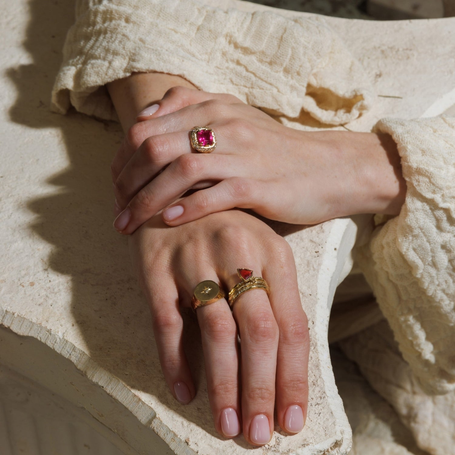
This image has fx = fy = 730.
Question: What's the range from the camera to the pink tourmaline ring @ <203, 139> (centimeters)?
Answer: 38.2

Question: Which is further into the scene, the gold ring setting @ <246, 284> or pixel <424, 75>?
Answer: pixel <424, 75>

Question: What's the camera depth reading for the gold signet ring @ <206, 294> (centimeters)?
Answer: 34.8

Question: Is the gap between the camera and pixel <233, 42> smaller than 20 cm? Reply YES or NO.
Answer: NO

